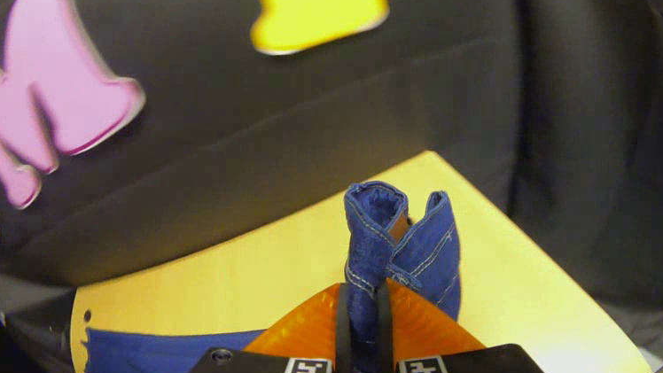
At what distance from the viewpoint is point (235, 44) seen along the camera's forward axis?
0.282m

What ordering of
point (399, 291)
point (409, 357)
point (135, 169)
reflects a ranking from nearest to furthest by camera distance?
point (409, 357) < point (399, 291) < point (135, 169)

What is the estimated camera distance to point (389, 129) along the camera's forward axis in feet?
1.479

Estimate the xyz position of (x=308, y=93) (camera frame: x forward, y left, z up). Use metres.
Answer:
(0.360, 0.033, 0.140)

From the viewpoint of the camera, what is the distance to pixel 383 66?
36.0cm

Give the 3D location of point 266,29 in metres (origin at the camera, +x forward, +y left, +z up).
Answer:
(0.278, 0.081, 0.204)

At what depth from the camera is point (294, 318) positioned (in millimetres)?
110

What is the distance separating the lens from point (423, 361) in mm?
67

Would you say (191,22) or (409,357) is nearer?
(409,357)

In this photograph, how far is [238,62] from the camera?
0.983 ft

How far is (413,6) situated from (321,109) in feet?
0.703

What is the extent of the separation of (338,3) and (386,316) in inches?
13.92

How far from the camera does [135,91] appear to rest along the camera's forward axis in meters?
0.277

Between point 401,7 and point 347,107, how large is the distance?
0.183 metres

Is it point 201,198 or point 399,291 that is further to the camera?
point 201,198

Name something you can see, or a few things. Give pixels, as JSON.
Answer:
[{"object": "jeans", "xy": [158, 364]}, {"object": "waistband", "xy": [397, 244]}]

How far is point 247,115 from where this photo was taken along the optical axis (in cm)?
35.9

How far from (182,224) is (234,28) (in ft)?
1.256
